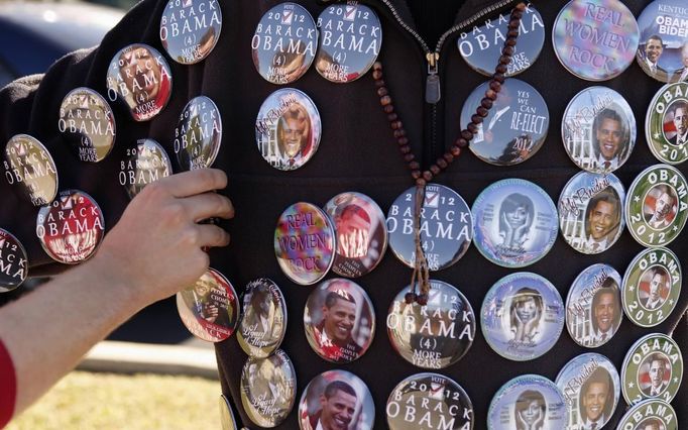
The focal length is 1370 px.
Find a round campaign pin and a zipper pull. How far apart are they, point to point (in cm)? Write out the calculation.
Round campaign pin: at (508, 123), depth: about 117.9 cm
Zipper pull: at (433, 79), depth: about 116.7 cm
Gap in the image plane: about 7.6 cm
Depth gap = 117.9 - 116.7 = 1.2 cm
Distance = sqrt(gap in the image plane^2 + depth gap^2) = sqrt(7.6^2 + 1.2^2) = 7.7 cm
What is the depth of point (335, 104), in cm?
121.9
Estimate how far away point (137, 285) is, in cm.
115.4
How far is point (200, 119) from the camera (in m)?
1.26
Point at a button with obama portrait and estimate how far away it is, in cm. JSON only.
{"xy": [598, 129], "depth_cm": 118.2}
